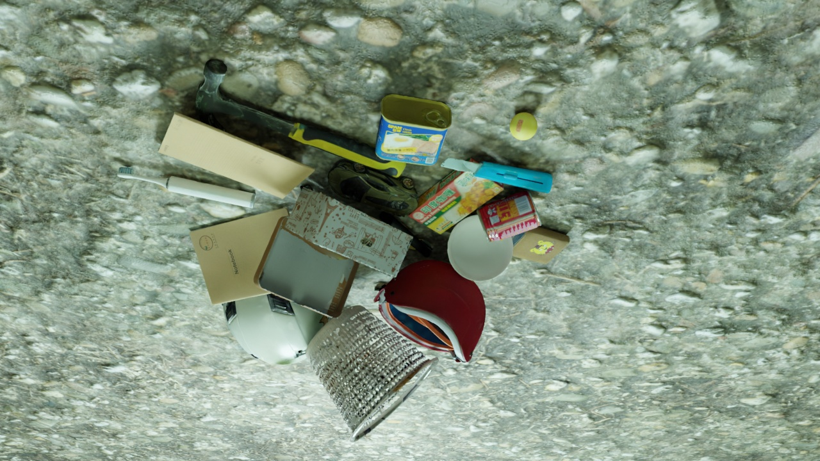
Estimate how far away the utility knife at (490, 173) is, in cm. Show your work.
Edges: (442, 162), (552, 184)
True size parallel to the image plane ~ 17.7 cm
Size in pixels = sqrt((552 - 442)**2 + (184 - 162)**2) = 112 px
Focal length ~ 590 px
Distance from the camera = focal length * true size / size in pixels = 590 * 17.7 / 112 = 93.2 cm
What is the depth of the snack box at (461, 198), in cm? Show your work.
Edges: (410, 217), (503, 188)
True size parallel to the image plane ~ 16.5 cm
Size in pixels = sqrt((503 - 410)**2 + (217 - 188)**2) = 97 px
Distance from the camera = focal length * true size / size in pixels = 590 * 16.5 / 97 = 100.4 cm
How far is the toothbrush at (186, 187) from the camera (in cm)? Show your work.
Edges: (118, 172), (254, 201)
True size parallel to the image plane ~ 23.3 cm
Size in pixels = sqrt((254 - 118)**2 + (201 - 172)**2) = 139 px
Distance from the camera = focal length * true size / size in pixels = 590 * 23.3 / 139 = 98.9 cm
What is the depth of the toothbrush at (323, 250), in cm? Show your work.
Edges: (303, 184), (338, 259)
True size parallel to the image plane ~ 15.0 cm
Size in pixels = sqrt((338 - 303)**2 + (259 - 184)**2) = 83 px
Distance from the camera = focal length * true size / size in pixels = 590 * 15.0 / 83 = 106.6 cm
